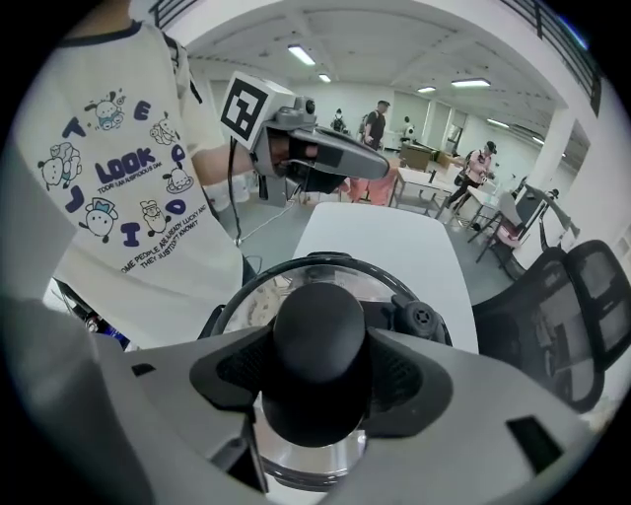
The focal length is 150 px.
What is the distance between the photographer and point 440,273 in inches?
17.50

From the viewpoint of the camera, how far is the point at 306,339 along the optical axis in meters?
0.088

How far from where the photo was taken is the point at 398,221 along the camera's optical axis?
0.622 m

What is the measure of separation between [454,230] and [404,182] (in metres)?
1.124

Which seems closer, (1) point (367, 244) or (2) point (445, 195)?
(1) point (367, 244)

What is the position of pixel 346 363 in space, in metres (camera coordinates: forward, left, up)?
(0.083, -0.017, -0.070)

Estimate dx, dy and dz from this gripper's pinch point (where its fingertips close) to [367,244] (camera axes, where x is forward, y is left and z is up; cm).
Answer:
(43.8, -18.4, 9.4)

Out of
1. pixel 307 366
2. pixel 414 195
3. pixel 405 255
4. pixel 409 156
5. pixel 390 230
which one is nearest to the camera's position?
pixel 307 366

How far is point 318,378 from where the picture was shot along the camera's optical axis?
80mm

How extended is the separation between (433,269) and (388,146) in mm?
6628

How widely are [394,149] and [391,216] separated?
6391 millimetres

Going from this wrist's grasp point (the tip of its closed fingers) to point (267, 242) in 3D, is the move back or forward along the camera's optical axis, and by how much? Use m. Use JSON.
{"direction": "forward", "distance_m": 1.822}

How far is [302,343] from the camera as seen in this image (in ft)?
0.287

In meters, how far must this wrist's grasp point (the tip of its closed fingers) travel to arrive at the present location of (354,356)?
0.039

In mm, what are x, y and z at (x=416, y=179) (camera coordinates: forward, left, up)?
(1669, -1292, 1021)

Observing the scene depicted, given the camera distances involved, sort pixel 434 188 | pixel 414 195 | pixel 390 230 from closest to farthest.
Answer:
pixel 390 230, pixel 434 188, pixel 414 195

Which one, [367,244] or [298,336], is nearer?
[298,336]

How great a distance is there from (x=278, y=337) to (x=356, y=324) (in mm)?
53

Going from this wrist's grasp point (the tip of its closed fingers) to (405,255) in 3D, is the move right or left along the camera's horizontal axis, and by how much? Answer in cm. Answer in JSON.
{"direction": "right", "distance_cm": 31.9}

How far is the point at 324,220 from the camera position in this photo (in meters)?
0.642

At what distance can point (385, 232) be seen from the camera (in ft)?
1.907

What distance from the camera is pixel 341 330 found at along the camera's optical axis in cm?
9.0

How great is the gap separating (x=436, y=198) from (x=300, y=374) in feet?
9.419

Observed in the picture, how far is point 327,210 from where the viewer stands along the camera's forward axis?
688 mm

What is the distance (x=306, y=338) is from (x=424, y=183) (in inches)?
88.91

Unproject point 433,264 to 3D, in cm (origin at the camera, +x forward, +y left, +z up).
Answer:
(47.0, -41.4, -3.5)
